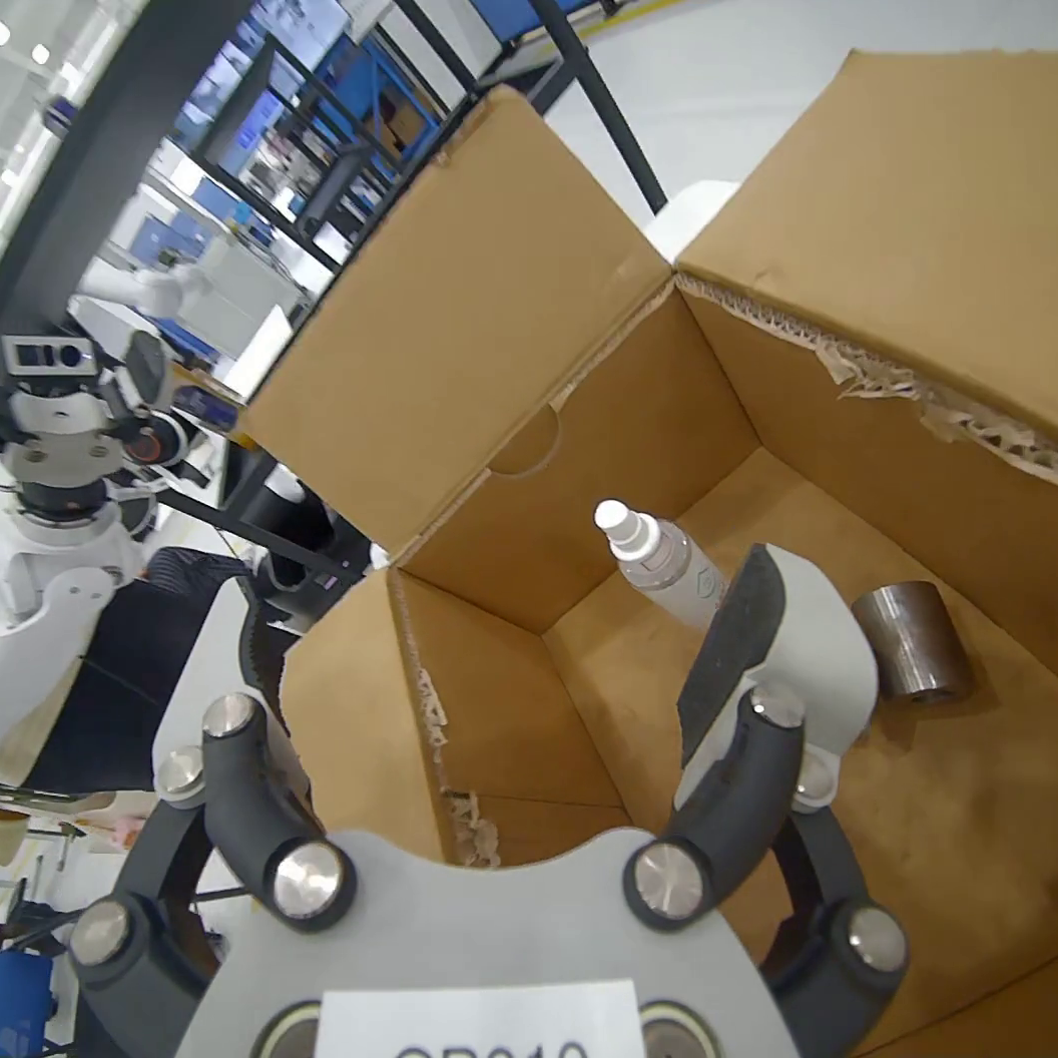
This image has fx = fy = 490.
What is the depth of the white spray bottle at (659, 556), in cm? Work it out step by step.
Actual span ≈ 3.8 cm
Edge pixels: (636, 588), (680, 529)
Apparent span = √((680 - 636)² + (588 - 529)²) = 74 px
Depth = focal length × actual span / apparent span = 490 × 3.8 / 74 = 25.2 cm
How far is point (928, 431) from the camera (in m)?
0.163
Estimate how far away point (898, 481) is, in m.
0.212
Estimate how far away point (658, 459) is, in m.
0.329
